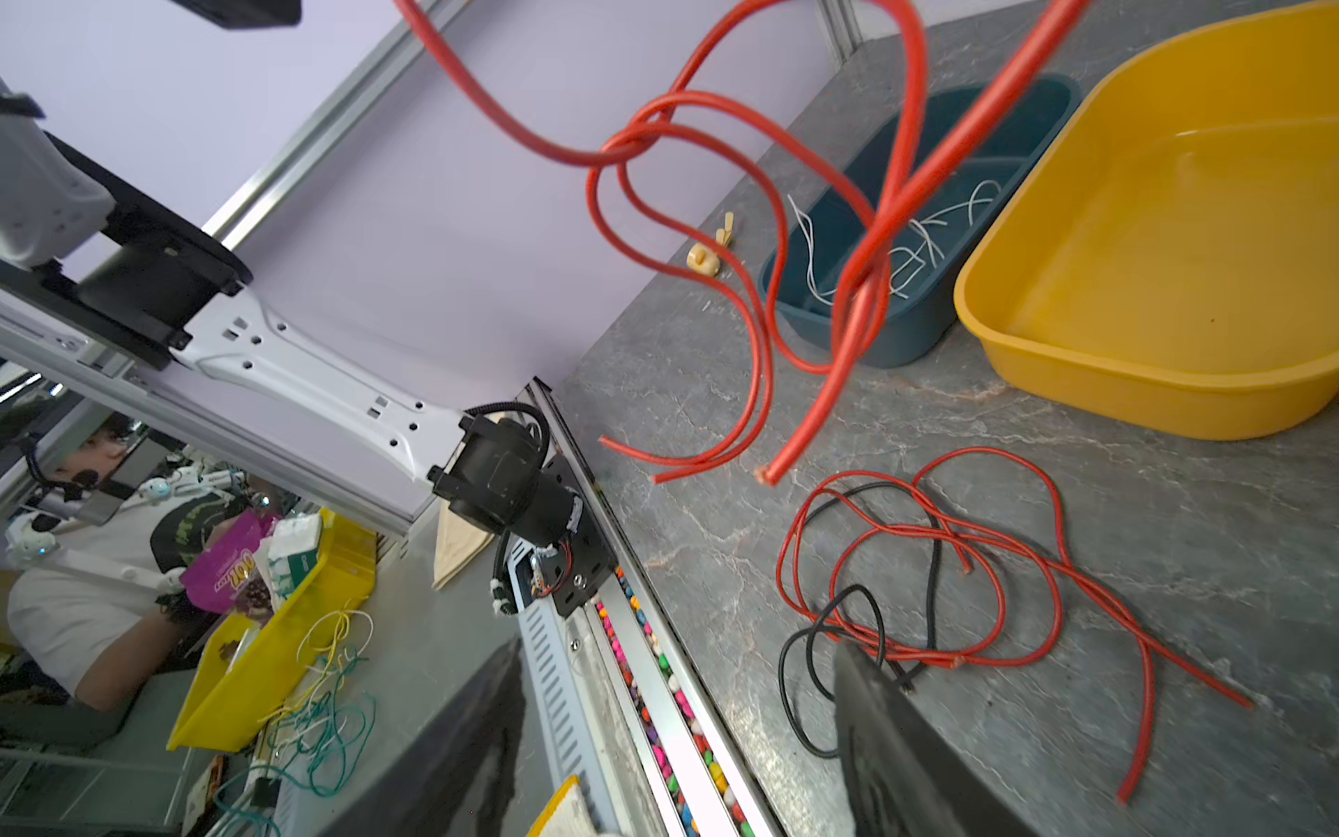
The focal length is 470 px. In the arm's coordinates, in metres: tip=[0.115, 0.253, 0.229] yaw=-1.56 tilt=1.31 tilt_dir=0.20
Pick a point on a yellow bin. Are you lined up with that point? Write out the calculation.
Yellow bin: pixel (1146, 294)
Where the gripper would land, going straight down: (943, 795)
Gap right in the picture ≈ 0.203 m
Gap up in the picture ≈ 0.211 m
Picture right, in the arm's axes = (cos(yaw), sin(yaw)) = (cos(-1.56), sin(-1.56)) = (0.011, -1.000)
Picture up, in the arm's axes = (-sin(yaw), cos(yaw)) = (1.000, 0.011)
Move = gap right × picture right + gap up × picture up = 0.203 × (0.011, -1.000) + 0.211 × (1.000, 0.011) = (0.213, -0.201) m
New position = tip + move = (0.115, 0.253) + (0.213, -0.201) = (0.328, 0.052) m
Distance to move = √(0.213² + (-0.201)²) = 0.293 m
Lined up (within 0.02 m)? 0.293 ≥ 0.02, so no
